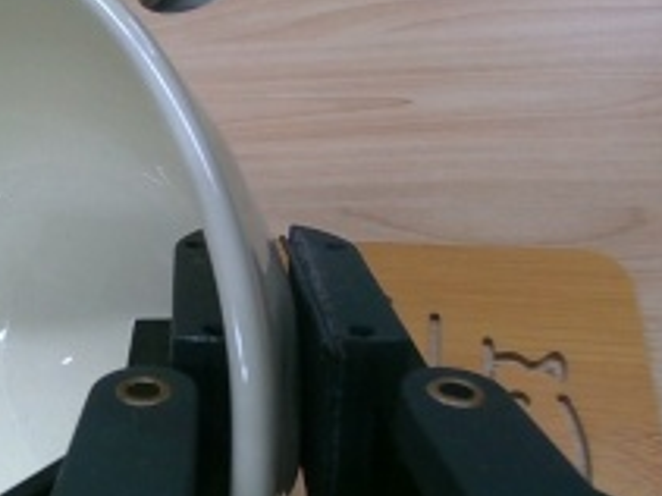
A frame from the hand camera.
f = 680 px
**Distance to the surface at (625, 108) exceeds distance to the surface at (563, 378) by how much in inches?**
2.5 inches.

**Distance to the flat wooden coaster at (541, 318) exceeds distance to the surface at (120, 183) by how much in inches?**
2.4 inches.

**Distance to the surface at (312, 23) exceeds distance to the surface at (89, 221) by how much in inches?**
6.1 inches.

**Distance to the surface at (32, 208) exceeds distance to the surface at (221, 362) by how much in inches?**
3.6 inches.

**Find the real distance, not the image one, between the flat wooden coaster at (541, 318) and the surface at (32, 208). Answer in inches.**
6.1 inches.

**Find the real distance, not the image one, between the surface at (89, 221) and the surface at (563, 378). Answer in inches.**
5.6 inches.

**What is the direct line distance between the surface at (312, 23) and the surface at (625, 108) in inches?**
5.3 inches.

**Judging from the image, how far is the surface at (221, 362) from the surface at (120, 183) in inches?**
3.8 inches.

